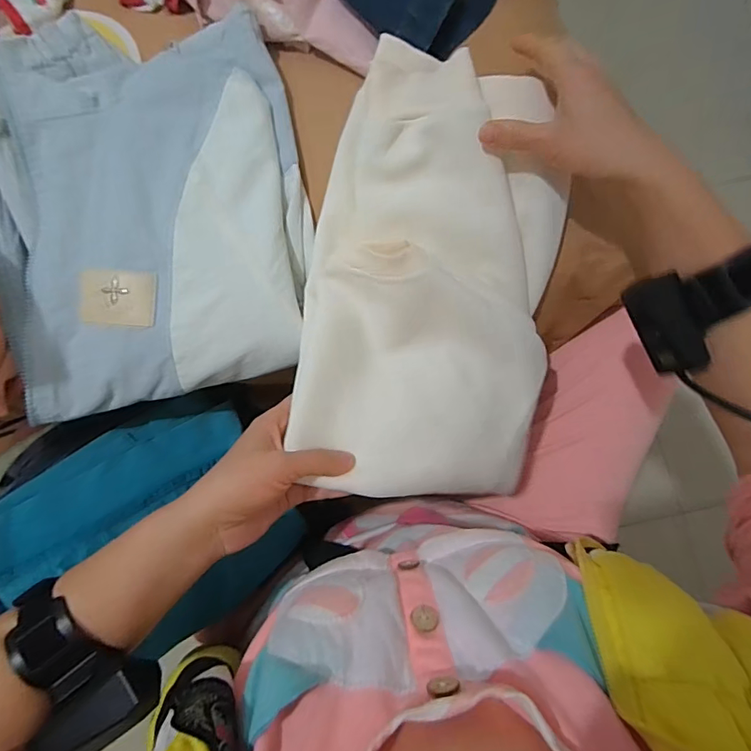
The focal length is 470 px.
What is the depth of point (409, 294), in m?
0.35
